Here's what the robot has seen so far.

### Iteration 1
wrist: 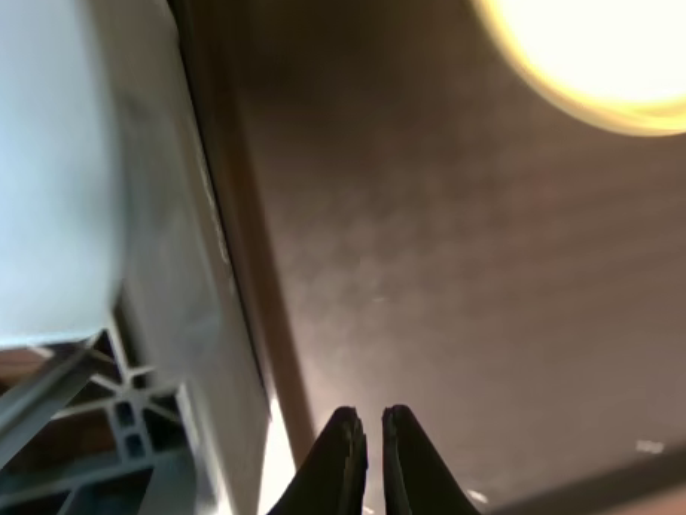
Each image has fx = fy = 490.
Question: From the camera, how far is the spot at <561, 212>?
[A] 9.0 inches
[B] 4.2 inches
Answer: [A] 9.0 inches

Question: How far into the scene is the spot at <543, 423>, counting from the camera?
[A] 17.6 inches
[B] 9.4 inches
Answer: [B] 9.4 inches

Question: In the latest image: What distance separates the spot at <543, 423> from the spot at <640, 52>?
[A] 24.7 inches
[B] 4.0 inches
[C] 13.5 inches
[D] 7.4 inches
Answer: [D] 7.4 inches

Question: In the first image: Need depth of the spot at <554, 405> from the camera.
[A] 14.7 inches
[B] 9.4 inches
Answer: [B] 9.4 inches


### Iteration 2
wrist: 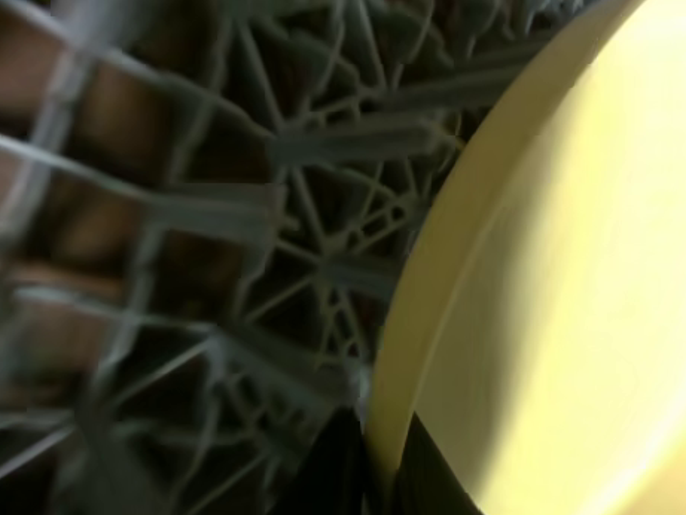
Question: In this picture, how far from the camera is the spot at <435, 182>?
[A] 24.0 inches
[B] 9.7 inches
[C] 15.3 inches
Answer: [B] 9.7 inches

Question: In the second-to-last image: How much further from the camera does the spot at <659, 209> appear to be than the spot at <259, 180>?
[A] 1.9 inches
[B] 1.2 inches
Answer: [B] 1.2 inches


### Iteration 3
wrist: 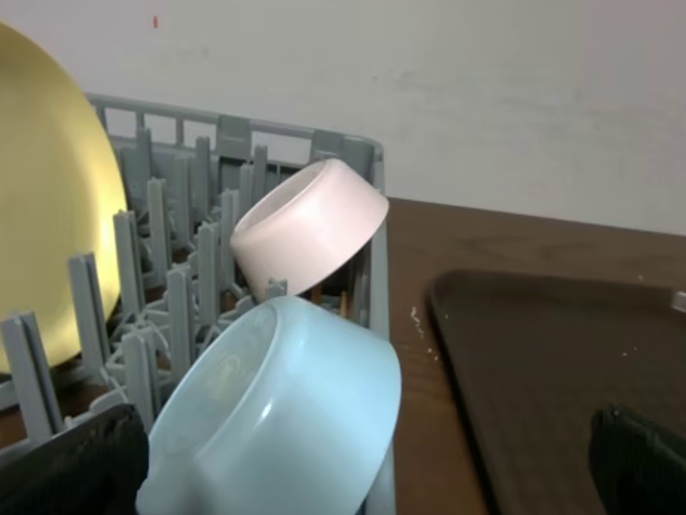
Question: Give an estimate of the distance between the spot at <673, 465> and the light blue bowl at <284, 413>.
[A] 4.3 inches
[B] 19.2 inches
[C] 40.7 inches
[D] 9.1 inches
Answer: [A] 4.3 inches

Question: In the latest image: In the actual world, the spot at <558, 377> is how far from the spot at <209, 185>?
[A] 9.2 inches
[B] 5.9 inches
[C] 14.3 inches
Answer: [C] 14.3 inches

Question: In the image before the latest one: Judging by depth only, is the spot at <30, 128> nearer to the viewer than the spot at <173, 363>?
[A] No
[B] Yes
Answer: [B] Yes

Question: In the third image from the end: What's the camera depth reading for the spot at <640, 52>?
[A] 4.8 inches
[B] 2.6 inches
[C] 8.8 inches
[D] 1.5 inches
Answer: [C] 8.8 inches

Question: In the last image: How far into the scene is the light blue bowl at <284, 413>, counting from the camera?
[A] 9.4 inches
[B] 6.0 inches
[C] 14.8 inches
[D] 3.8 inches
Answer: [B] 6.0 inches

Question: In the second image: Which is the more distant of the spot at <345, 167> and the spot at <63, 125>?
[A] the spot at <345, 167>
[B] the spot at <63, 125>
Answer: [A] the spot at <345, 167>

